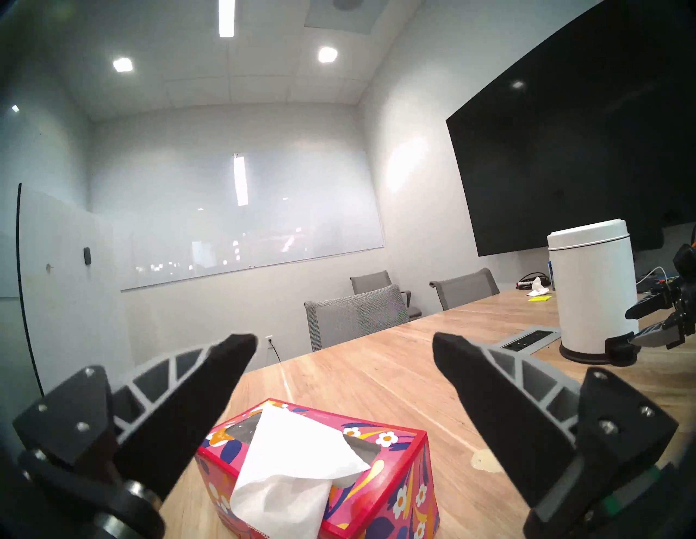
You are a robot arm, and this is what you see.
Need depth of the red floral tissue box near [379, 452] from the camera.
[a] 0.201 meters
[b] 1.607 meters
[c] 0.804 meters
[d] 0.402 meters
[a] 0.201 meters
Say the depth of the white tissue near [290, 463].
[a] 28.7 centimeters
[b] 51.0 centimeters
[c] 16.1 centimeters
[c] 16.1 centimeters
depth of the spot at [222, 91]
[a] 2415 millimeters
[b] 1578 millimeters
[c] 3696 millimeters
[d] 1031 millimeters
[a] 2415 millimeters
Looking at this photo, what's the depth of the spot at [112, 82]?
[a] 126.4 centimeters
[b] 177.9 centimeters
[b] 177.9 centimeters
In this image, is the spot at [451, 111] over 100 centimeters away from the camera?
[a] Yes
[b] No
[a] Yes
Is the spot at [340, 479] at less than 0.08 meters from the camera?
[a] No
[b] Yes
[a] No
